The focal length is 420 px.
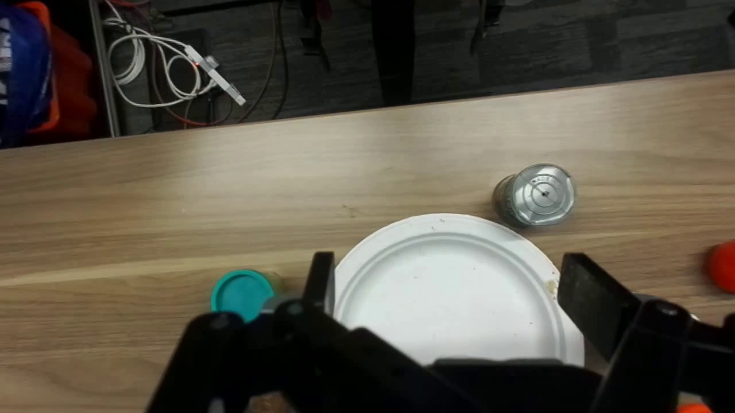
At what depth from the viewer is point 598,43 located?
4.575 ft

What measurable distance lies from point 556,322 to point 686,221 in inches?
5.48

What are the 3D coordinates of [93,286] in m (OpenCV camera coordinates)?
(-0.257, 0.072, 0.391)

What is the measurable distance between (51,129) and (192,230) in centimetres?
116.3

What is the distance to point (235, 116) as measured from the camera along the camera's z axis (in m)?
1.519

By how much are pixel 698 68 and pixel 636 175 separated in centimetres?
136.8

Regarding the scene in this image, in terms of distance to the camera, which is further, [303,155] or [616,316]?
[303,155]

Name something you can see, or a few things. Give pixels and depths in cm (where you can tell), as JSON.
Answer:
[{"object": "red ball", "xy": [724, 266]}, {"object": "green tin can", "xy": [537, 194], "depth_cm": 29.8}, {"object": "teal-lidded green tub", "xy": [243, 294], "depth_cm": 32.8}, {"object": "white plate", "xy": [454, 299], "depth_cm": 36.0}]

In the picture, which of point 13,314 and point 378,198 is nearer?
point 378,198

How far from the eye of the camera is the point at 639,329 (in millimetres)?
100

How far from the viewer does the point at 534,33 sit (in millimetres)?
1417

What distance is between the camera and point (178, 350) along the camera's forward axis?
0.098 m

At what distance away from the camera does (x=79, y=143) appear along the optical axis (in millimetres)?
399

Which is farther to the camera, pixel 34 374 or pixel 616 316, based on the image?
pixel 34 374

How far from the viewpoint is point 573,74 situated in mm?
1401

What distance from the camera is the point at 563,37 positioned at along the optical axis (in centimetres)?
140.7

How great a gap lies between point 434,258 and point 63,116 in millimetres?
1350

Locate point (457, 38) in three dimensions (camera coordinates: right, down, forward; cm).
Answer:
(30.0, -58.1, 143.5)
